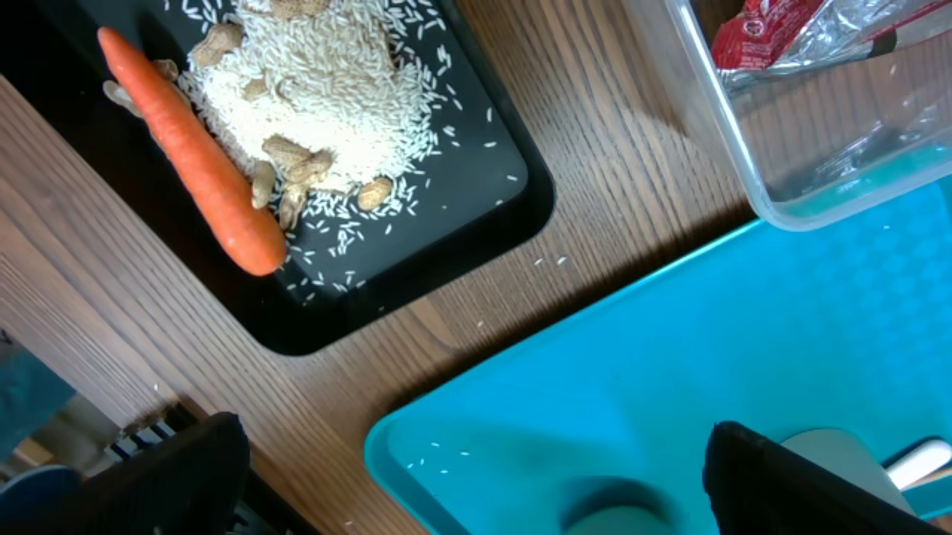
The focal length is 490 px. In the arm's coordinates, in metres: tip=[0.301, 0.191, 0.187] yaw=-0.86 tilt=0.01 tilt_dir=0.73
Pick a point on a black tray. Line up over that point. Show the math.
Black tray: at (499, 185)
Going straight down, the gripper lands at: (477, 181)
Gap right in the picture ≈ 0.012 m
Gap up in the picture ≈ -0.001 m
Picture right, in the arm's axes = (cos(yaw), sin(yaw)) = (cos(-0.86), sin(-0.86)) = (0.652, -0.758)
Picture up, in the arm's axes = (-sin(yaw), cos(yaw)) = (0.758, 0.652)
Move = gap right · picture right + gap up · picture up = 0.012 · (0.652, -0.758) + (-0.001) · (0.758, 0.652) = (0.007, -0.010) m
Target = tip + move = (0.301, 0.191) + (0.007, -0.010) = (0.308, 0.181) m
Length of the move = √(0.007² + (-0.010)²) = 0.012 m
Lined up before the move (within 0.02 m)? 0.012 < 0.02, so yes
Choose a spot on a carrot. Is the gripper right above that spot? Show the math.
Carrot: at (195, 149)
Going straight down, the gripper lands at: (477, 181)
Gap right in the picture ≈ -0.141 m
Gap up in the picture ≈ 0.022 m
Picture right, in the arm's axes = (cos(yaw), sin(yaw)) = (cos(-0.86), sin(-0.86)) = (0.652, -0.758)
Picture up, in the arm's axes = (-sin(yaw), cos(yaw)) = (0.758, 0.652)
Move = gap right · picture right + gap up · picture up = -0.141 · (0.652, -0.758) + 0.022 · (0.758, 0.652) = (-0.075, 0.121) m
Target = tip + move = (0.301, 0.191) + (-0.075, 0.121) = (0.226, 0.312) m
Length of the move = √((-0.075)² + 0.121²) = 0.142 m
Lined up (within 0.02 m)? 0.142 ≥ 0.02, so no
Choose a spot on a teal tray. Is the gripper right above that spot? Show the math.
Teal tray: at (595, 388)
Going straight down, the gripper lands at: (477, 181)
Gap right in the picture ≈ 0.082 m
Gap up in the picture ≈ -0.143 m
Picture right, in the arm's axes = (cos(yaw), sin(yaw)) = (cos(-0.86), sin(-0.86)) = (0.652, -0.758)
Picture up, in the arm's axes = (-sin(yaw), cos(yaw)) = (0.758, 0.652)
Move = gap right · picture right + gap up · picture up = 0.082 · (0.652, -0.758) + (-0.143) · (0.758, 0.652) = (-0.055, -0.155) m
Target = tip + move = (0.301, 0.191) + (-0.055, -0.155) = (0.246, 0.036) m
Length of the move = √((-0.055)² + (-0.155)²) = 0.164 m
Lined up (within 0.02 m)? 0.164 ≥ 0.02, so no
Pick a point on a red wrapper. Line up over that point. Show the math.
Red wrapper: at (766, 31)
Going straight down, the gripper lands at: (477, 181)
Gap right in the picture ≈ 0.118 m
Gap up in the picture ≈ 0.077 m
Picture right, in the arm's axes = (cos(yaw), sin(yaw)) = (cos(-0.86), sin(-0.86)) = (0.652, -0.758)
Picture up, in the arm's axes = (-sin(yaw), cos(yaw)) = (0.758, 0.652)
Move = gap right · picture right + gap up · picture up = 0.118 · (0.652, -0.758) + 0.077 · (0.758, 0.652) = (0.135, -0.039) m
Target = tip + move = (0.301, 0.191) + (0.135, -0.039) = (0.436, 0.152) m
Length of the move = √(0.135² + (-0.039)²) = 0.141 m
Lined up before the move (within 0.02 m)? 0.141 ≥ 0.02, so no
